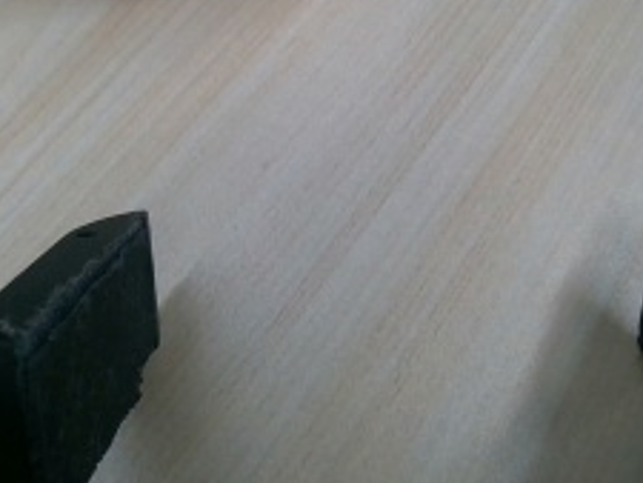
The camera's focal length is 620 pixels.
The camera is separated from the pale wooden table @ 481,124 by 11.9 cm.
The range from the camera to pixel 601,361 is 10.0 cm.
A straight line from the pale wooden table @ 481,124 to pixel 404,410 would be 5.6 cm long.
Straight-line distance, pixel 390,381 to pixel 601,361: 3.5 cm.
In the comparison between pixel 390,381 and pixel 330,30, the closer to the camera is pixel 390,381.
